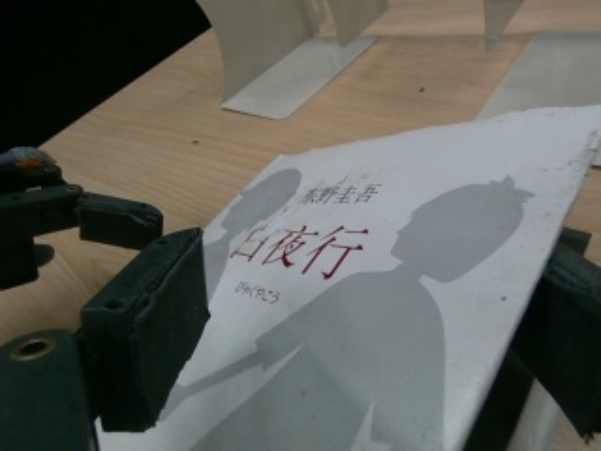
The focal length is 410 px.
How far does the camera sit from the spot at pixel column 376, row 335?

Roughly 81 millimetres from the viewpoint.

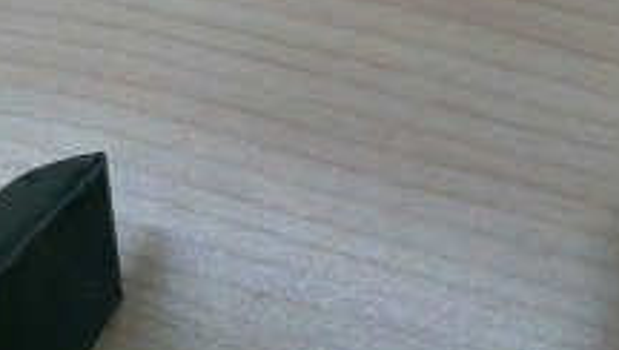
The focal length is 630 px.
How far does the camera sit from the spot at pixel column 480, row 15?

Roughly 121 millimetres from the viewpoint.

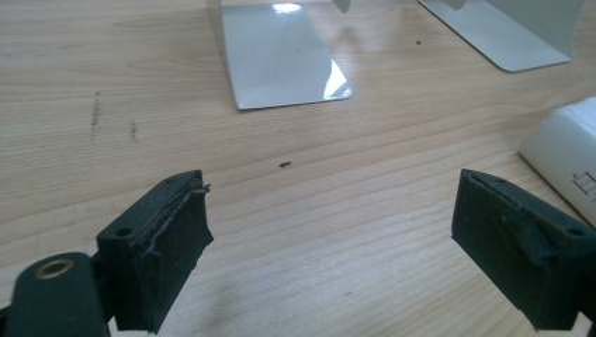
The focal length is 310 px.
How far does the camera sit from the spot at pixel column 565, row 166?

Roughly 175 millimetres from the viewpoint.

